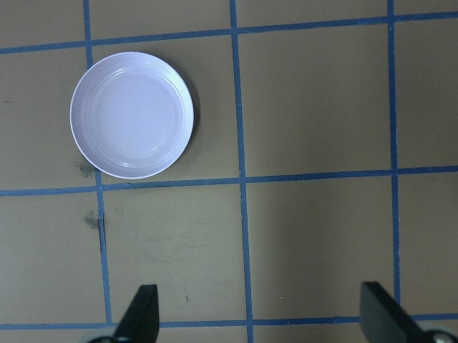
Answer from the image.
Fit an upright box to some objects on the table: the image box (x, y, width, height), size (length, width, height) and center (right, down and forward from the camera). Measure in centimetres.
1. white plate: [69, 52, 124, 127]; [19.2, 19.1, 2.4]; [-15.5, -8.8, 53.5] cm

